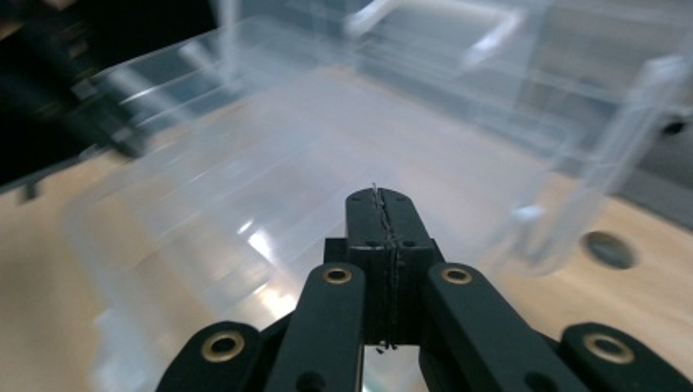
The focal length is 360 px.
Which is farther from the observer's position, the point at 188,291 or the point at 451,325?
the point at 188,291

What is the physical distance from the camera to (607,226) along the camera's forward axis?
1.273ft

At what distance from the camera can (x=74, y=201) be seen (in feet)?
1.460

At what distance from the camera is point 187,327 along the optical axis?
0.315 m

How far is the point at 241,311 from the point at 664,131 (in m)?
1.936

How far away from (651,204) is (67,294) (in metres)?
1.602

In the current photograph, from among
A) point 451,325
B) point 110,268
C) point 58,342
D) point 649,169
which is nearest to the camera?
point 451,325

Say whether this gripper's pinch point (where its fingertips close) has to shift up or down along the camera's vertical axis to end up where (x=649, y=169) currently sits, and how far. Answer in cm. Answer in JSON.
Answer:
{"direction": "up", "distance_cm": 11.0}

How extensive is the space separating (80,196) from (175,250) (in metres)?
0.188

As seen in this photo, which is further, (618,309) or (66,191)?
(66,191)

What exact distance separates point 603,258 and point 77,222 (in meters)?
0.583

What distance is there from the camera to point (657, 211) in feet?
3.956

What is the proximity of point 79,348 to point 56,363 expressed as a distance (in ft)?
0.058

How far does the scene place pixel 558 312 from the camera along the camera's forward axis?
1.042ft

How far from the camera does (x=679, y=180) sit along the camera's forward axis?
1.306m

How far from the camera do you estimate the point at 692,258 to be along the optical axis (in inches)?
13.93

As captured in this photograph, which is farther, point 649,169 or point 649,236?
point 649,169

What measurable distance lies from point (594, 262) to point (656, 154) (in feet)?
4.835

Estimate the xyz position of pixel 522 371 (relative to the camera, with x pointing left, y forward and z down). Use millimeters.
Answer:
(-24, 48, 24)

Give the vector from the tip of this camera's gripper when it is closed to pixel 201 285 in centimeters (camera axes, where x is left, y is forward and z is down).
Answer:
(14.8, 22.9, 8.0)

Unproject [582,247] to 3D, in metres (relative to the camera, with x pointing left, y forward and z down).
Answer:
(-0.248, 0.369, 0.054)

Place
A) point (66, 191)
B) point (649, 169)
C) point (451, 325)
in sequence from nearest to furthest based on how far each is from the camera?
1. point (451, 325)
2. point (66, 191)
3. point (649, 169)

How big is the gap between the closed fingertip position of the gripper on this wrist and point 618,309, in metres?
0.328

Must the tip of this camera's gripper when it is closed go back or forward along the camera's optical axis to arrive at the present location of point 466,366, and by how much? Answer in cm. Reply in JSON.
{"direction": "back", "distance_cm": 5.7}

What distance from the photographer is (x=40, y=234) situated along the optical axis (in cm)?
40.6

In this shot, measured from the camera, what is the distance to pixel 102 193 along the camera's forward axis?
451 mm

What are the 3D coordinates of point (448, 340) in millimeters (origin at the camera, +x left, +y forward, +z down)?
(-18, 62, 26)
